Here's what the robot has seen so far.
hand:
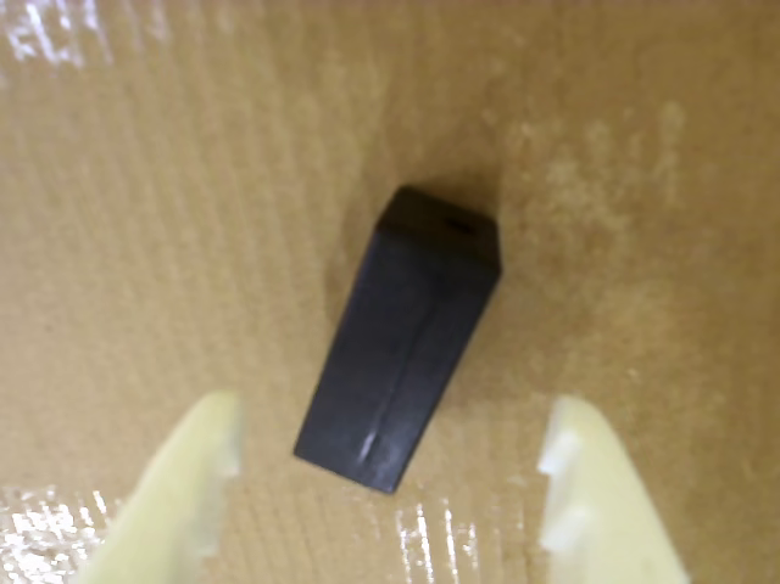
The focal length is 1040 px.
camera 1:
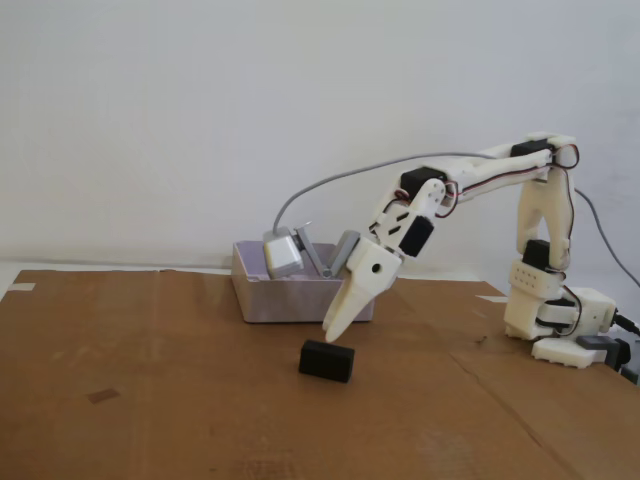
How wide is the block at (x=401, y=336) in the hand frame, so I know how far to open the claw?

about 1.5 centimeters

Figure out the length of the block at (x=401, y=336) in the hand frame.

about 3.7 centimeters

